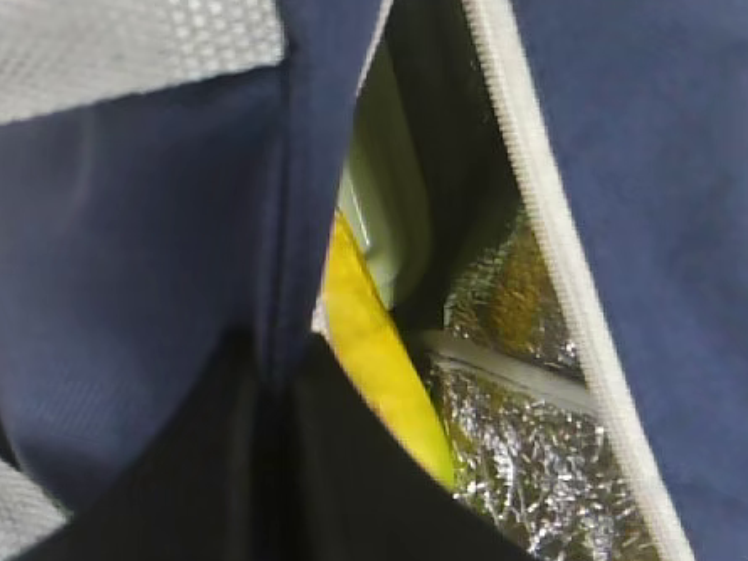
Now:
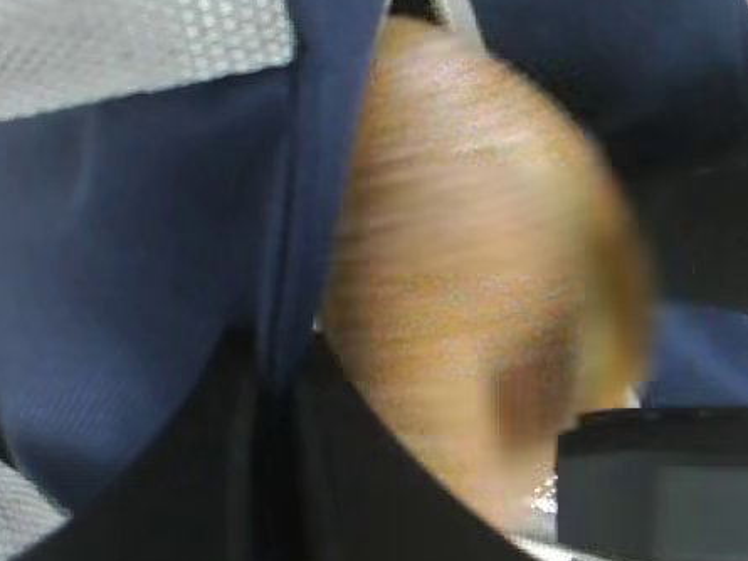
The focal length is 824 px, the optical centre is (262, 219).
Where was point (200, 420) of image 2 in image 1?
on the gripper
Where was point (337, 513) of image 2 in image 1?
on the gripper
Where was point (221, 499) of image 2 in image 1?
on the gripper
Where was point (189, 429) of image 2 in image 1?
on the gripper
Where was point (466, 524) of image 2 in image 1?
on the gripper
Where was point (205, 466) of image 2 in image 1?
on the gripper
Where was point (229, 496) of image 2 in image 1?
on the gripper
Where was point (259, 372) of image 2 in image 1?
on the gripper
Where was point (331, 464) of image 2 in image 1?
on the gripper
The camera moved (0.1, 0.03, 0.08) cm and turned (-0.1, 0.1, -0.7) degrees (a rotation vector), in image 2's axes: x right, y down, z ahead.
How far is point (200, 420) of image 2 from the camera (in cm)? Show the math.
Match in image 1: it moves with the camera, so can't triangulate
Estimated depth ≈ 9.0 cm
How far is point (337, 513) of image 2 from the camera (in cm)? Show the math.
Match in image 1: it moves with the camera, so can't triangulate
Estimated depth ≈ 7.3 cm
